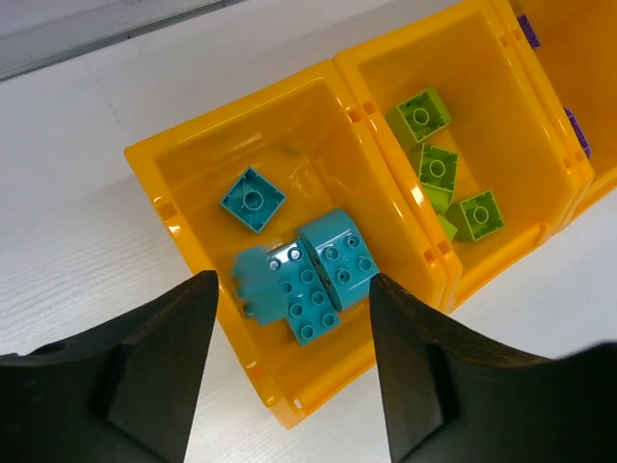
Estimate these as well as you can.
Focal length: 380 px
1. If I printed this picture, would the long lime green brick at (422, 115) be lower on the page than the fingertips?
no
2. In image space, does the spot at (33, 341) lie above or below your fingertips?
below
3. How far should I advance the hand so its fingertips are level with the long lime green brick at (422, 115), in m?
0.166 m
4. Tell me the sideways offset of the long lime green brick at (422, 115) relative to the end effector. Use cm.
right: 9.2 cm
